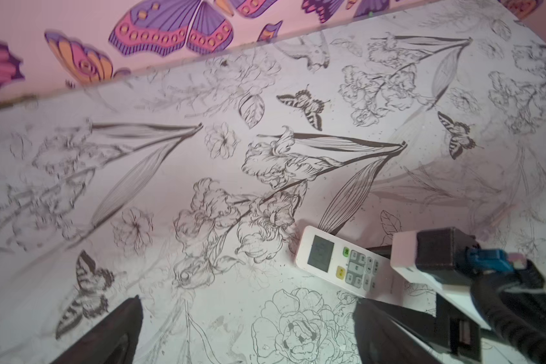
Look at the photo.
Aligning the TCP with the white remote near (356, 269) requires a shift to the right.
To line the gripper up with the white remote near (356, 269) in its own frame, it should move 0.140 m right and 0.116 m down.
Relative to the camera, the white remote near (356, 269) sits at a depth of 0.270 m.
